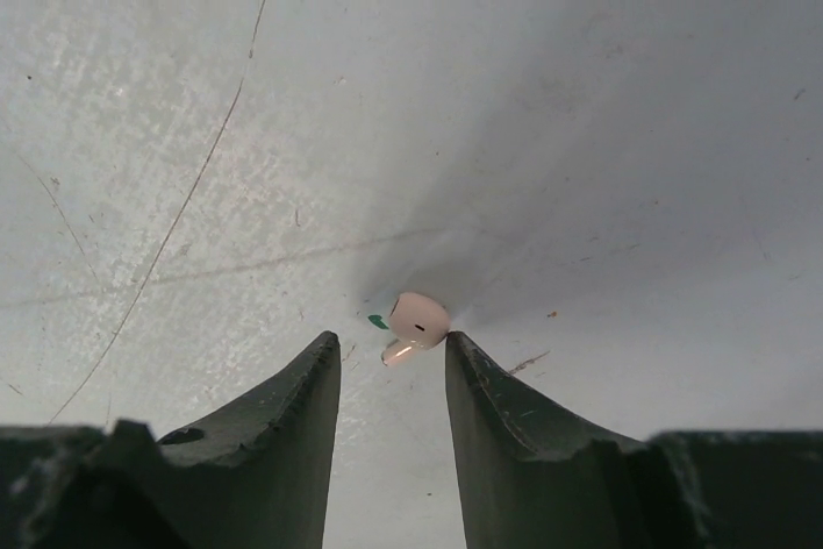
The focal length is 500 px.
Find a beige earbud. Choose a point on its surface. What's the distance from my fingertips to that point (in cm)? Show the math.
Where the fingertips would meet: at (389, 340), depth ≈ 14.9 cm
Beige earbud: at (417, 319), depth ≈ 15.2 cm
Ahead = object depth - fingertip depth = 15.2 - 14.9 = 0.3 cm
Right of the fingertips ≈ 0.8 cm
Down from the fingertips ≈ -0.6 cm
Straight-line distance = sqrt(ahead^2 + right^2 + down^2) = sqrt(0.3^2 + 0.8^2 + (-0.6)^2) = 1.0 cm
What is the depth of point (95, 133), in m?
0.13
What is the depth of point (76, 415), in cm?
21.0
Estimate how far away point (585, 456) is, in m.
0.04
